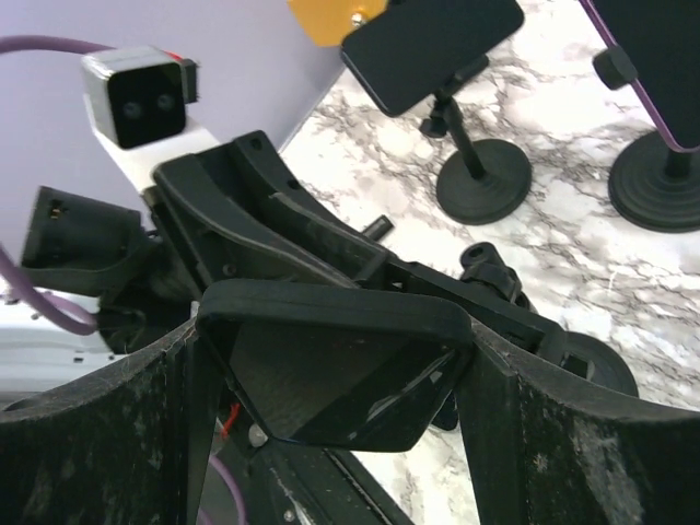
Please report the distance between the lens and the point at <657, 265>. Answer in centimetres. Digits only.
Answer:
39.3
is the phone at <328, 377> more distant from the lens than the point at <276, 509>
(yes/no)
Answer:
no
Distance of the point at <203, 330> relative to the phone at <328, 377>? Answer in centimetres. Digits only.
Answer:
3.9
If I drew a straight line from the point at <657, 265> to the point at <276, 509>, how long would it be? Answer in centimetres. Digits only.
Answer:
47.4
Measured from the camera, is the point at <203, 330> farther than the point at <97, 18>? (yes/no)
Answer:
no
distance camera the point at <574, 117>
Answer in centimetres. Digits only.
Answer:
49.1
